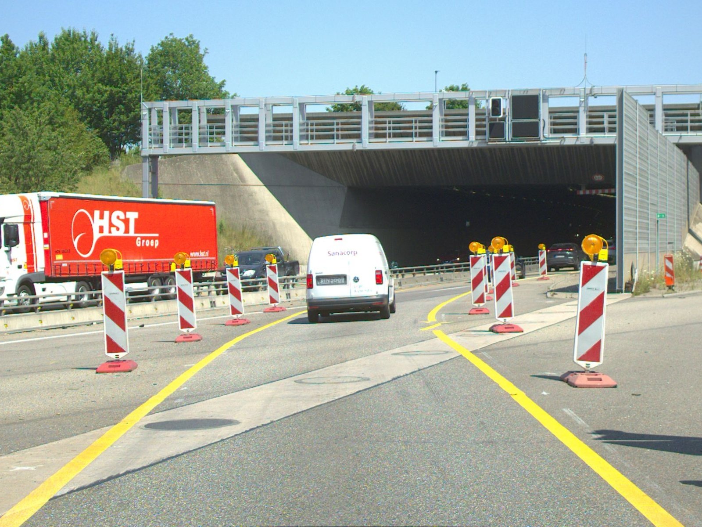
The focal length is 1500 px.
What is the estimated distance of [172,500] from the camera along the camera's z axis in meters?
8.66

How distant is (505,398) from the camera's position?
46.2 ft

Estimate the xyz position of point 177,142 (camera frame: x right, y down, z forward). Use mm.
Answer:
(-8978, -6217, 78006)

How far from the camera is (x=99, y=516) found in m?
8.11

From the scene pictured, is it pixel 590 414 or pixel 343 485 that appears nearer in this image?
pixel 343 485

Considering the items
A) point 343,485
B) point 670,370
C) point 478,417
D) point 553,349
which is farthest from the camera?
point 553,349

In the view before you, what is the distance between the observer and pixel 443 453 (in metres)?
10.5

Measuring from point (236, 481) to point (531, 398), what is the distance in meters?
5.43

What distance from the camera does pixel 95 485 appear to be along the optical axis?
910 centimetres

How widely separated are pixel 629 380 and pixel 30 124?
61286 millimetres

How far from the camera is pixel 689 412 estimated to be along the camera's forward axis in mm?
13027

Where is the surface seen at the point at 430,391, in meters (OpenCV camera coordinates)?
(0.77, 1.24, 14.64)

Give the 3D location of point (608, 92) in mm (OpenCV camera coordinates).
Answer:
(12397, -8185, 72445)

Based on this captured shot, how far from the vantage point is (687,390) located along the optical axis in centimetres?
1491

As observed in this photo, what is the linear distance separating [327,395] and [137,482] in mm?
5081

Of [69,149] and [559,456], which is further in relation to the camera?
[69,149]

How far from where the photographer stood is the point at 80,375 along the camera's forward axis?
18.4 meters

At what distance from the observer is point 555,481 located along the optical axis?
9417 mm

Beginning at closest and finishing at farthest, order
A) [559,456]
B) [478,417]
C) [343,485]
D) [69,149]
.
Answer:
[343,485]
[559,456]
[478,417]
[69,149]

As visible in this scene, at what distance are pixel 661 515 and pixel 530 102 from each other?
216 ft

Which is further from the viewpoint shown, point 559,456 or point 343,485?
point 559,456

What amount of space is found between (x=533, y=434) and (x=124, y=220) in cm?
4441

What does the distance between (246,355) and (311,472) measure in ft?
36.7
